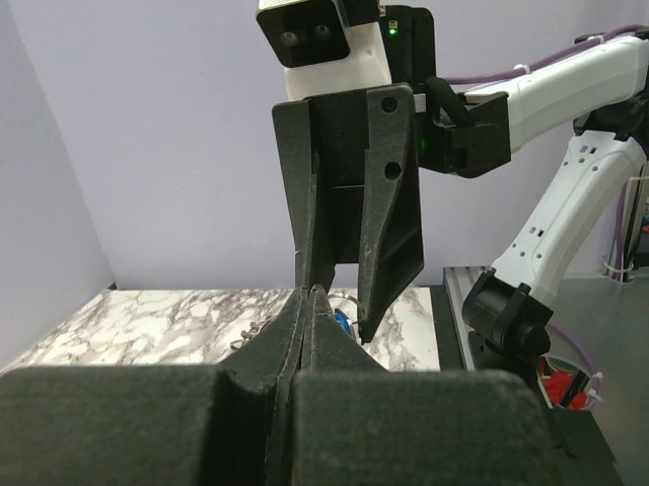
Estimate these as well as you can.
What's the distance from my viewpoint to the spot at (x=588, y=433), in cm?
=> The spot at (x=588, y=433) sits about 43.2 centimetres away.
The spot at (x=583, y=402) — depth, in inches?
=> Roughly 18.6 inches.
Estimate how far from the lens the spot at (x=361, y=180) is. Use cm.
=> It's 22.2 centimetres away.
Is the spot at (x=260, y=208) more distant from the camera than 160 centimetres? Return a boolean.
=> False
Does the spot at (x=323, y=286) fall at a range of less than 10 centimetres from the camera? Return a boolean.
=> False
